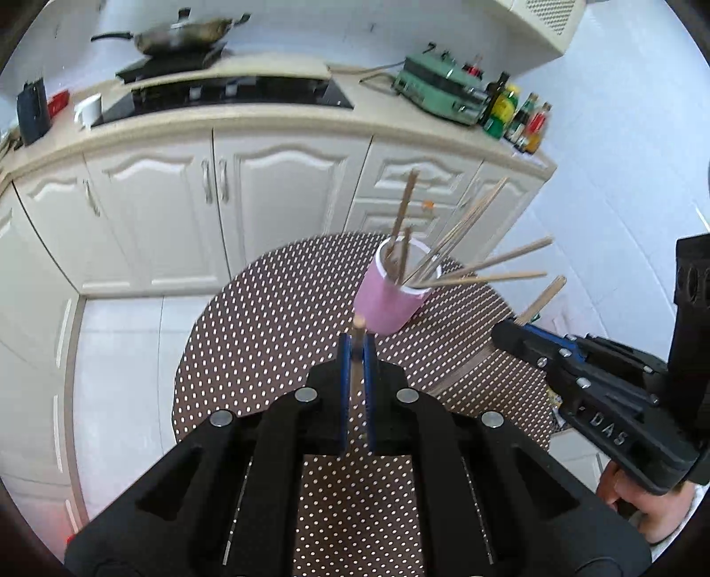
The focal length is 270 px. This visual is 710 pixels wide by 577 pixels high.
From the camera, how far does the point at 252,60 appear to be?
0.598 metres

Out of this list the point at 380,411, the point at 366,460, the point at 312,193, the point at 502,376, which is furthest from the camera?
the point at 312,193

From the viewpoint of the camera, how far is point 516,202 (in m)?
0.992

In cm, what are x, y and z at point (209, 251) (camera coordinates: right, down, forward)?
(-49.6, -7.6, 83.3)

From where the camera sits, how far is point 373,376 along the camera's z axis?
0.086m

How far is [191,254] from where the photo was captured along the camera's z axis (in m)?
0.817

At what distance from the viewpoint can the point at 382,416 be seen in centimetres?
7.1

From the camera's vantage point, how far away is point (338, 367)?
93 mm

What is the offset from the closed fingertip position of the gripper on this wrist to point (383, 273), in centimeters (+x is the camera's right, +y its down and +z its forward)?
(2.9, -3.5, 15.8)

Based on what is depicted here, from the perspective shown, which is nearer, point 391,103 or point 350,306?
point 350,306

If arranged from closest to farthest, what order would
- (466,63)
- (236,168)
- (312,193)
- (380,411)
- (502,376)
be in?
(380,411), (502,376), (236,168), (312,193), (466,63)

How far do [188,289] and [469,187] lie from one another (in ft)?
3.764

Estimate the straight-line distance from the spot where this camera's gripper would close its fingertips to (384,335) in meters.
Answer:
0.244

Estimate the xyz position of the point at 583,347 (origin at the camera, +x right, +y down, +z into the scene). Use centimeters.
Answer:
(14.0, 4.5, 12.1)

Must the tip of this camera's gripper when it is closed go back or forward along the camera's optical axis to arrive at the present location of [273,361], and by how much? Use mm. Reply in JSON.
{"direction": "forward", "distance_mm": 176}

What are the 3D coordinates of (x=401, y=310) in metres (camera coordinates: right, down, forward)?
(0.053, 0.042, 0.316)

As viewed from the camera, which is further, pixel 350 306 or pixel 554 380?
pixel 350 306

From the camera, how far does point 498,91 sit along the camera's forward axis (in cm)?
76.8

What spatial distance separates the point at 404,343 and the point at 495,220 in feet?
3.087

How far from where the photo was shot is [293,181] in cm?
70.8

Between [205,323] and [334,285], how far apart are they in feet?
0.621

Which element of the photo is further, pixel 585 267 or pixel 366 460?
pixel 585 267

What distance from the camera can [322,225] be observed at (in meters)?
0.876

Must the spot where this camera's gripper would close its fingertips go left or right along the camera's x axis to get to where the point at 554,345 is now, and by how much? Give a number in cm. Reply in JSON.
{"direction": "right", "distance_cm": 10.6}

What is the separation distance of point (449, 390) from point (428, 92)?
84.6 centimetres

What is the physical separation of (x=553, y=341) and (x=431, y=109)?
86.3cm

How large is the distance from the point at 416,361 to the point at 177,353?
3.091 feet
